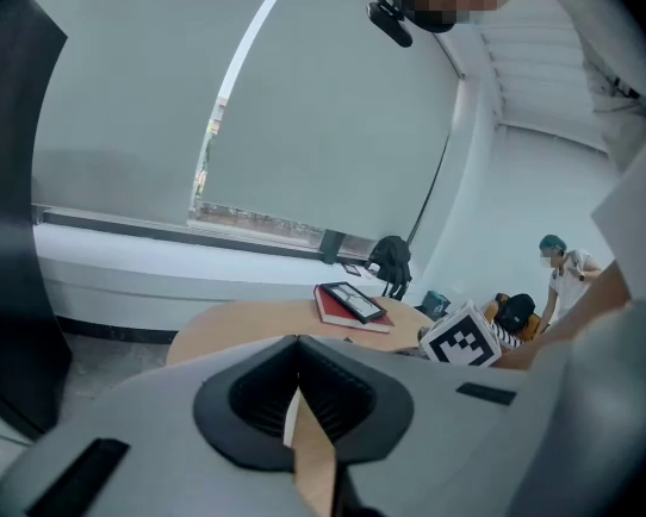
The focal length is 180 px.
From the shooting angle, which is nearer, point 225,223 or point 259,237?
point 225,223

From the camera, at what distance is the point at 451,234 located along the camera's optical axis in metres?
1.59

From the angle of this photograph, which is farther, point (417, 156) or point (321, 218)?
point (417, 156)

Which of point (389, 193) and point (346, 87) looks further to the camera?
point (389, 193)

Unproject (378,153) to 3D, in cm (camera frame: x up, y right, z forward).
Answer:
(61.9, 34.5, 96.4)

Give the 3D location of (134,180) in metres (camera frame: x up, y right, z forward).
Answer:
(0.279, -0.668, 0.396)

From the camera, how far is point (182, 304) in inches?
20.95

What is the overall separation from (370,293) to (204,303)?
0.95 m

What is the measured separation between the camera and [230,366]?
6.5cm

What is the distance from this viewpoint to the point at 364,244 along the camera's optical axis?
1482 millimetres

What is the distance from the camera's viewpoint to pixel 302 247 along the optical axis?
44.24 inches

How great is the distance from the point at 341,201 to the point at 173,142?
83.7 centimetres

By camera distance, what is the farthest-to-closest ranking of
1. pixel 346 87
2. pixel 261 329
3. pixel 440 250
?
pixel 440 250
pixel 346 87
pixel 261 329

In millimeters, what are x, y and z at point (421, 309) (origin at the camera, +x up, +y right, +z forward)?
(-584, 1139, 1963)

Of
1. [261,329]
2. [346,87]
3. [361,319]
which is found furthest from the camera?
[346,87]

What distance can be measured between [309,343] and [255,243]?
86.7 centimetres

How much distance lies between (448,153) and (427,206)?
54.9 centimetres

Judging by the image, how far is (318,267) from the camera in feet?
3.49

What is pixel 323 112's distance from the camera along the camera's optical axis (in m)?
0.68

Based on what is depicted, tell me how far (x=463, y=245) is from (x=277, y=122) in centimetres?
246.2

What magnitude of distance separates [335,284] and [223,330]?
42.7 cm

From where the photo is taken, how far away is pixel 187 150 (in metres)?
0.47

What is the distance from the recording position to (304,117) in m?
0.65
